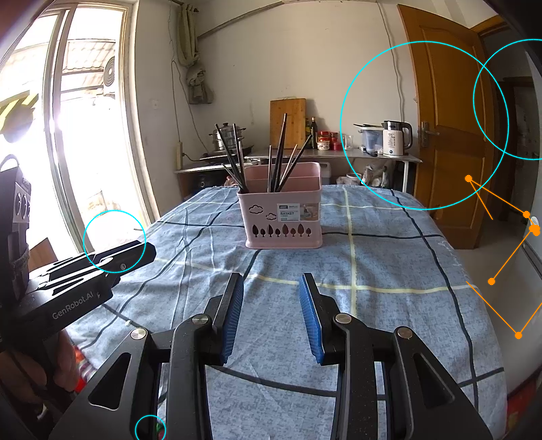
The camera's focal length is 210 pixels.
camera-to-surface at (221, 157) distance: 1.5 meters.
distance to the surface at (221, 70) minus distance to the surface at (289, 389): 1.4 meters.
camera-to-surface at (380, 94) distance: 1.3 meters.
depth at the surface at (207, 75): 1.6 meters.
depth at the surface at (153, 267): 0.4 meters.
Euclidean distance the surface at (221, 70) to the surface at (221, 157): 1.0 meters.
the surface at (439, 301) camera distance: 0.2 meters.
